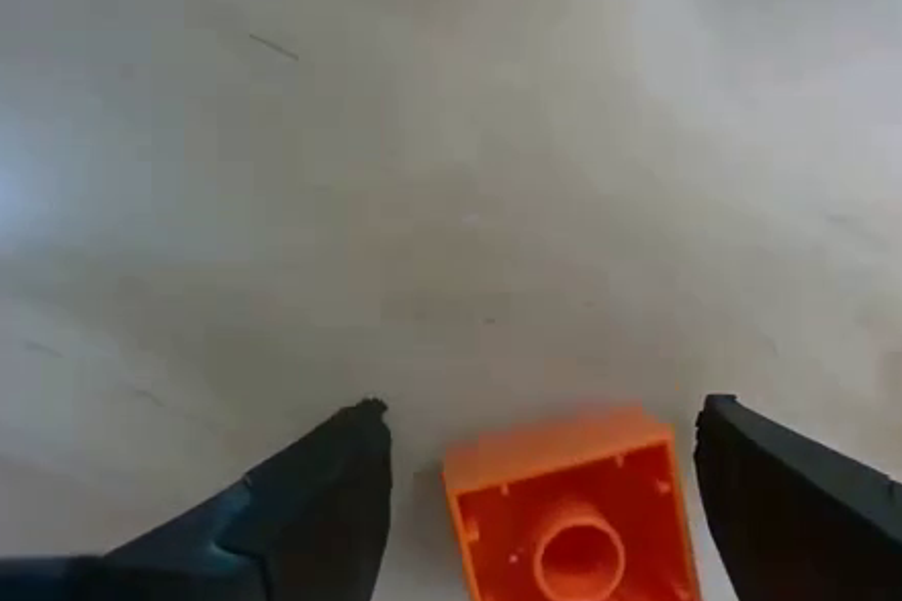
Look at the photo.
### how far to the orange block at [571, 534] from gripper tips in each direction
Right by 0.2 centimetres, down by 0.8 centimetres, back by 1.9 centimetres.

